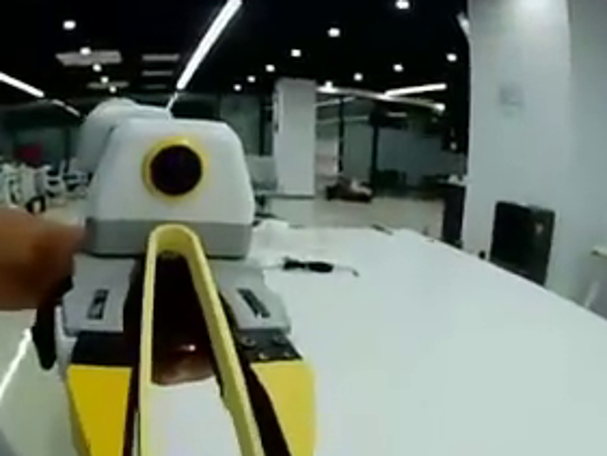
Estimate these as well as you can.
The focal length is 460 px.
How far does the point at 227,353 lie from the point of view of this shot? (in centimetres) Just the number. 14.1
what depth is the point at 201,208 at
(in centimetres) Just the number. 19.5
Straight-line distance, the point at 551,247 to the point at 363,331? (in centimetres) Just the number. 225.0
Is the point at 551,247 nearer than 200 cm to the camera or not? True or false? False
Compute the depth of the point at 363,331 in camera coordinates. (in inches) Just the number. 33.3
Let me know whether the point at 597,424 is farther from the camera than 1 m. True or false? False
